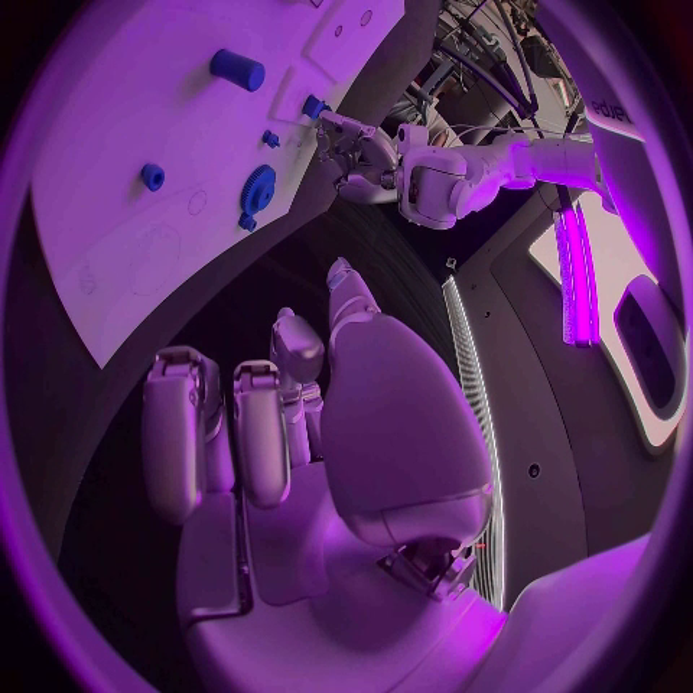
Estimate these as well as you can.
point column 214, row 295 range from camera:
30.1 cm
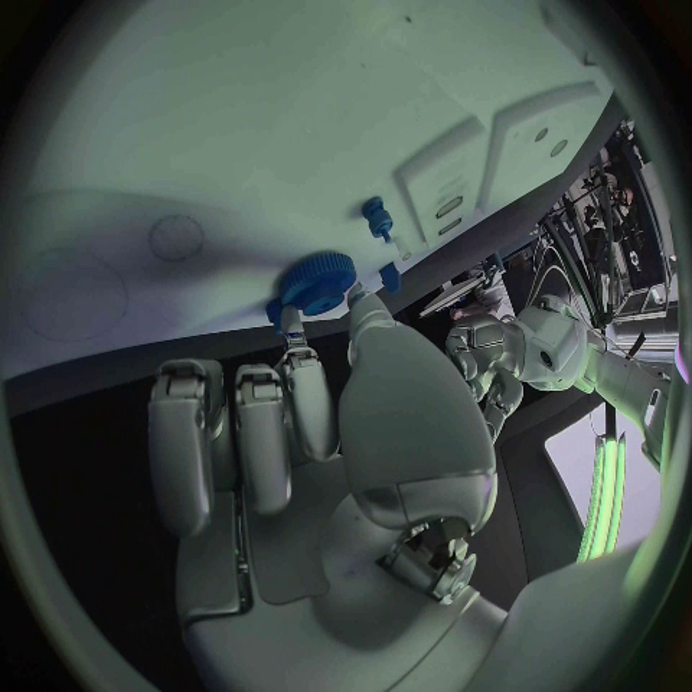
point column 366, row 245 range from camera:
14.6 cm
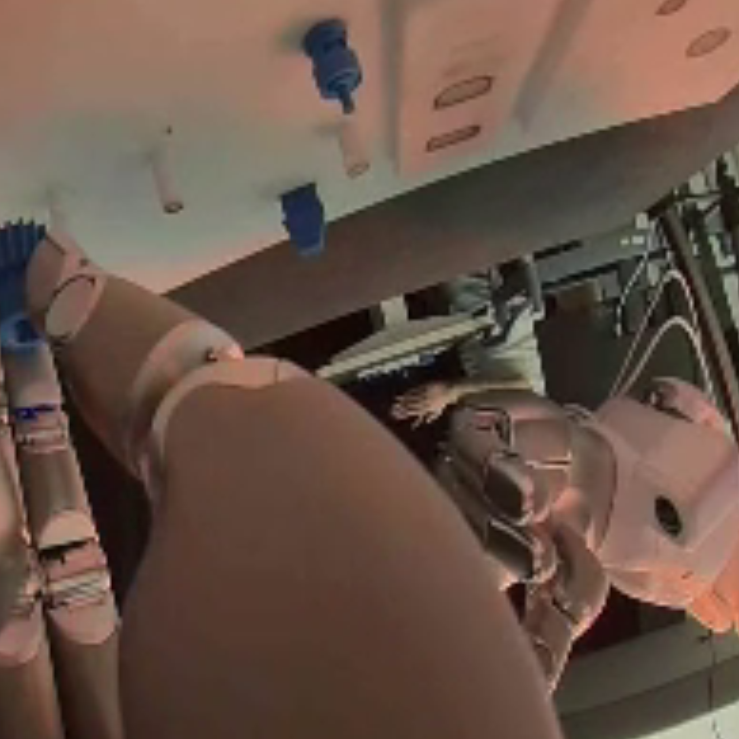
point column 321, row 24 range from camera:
14.3 cm
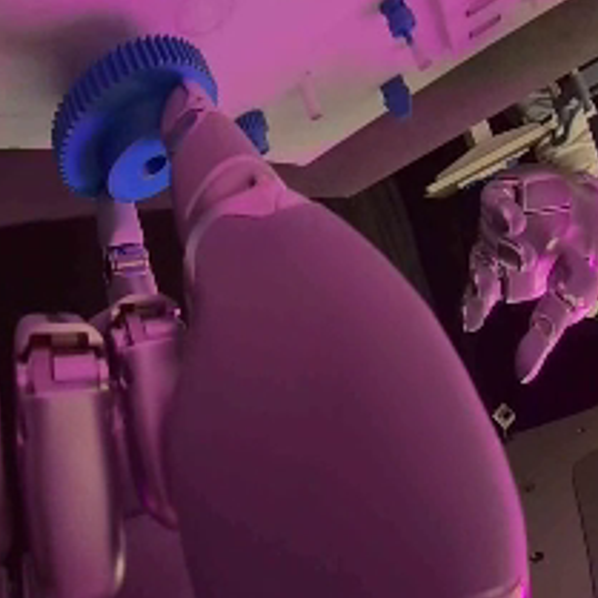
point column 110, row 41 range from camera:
11.0 cm
